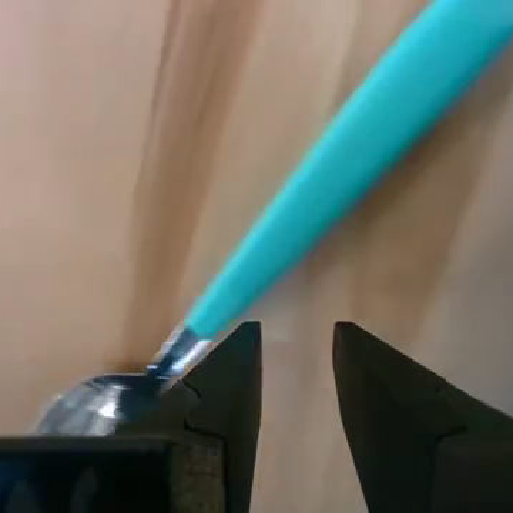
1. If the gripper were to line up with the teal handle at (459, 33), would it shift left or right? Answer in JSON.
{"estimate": "right"}
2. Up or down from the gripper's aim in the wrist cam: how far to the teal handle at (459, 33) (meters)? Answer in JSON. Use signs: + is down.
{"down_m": -0.068}
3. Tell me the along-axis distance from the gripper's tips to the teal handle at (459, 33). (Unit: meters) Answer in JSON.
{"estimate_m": 0.013}
